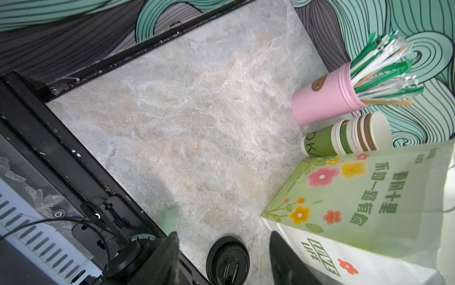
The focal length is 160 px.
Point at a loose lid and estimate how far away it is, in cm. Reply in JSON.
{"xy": [228, 261], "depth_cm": 30.3}
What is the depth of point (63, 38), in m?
0.245
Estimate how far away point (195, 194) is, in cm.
32.3
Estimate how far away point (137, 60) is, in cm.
30.9
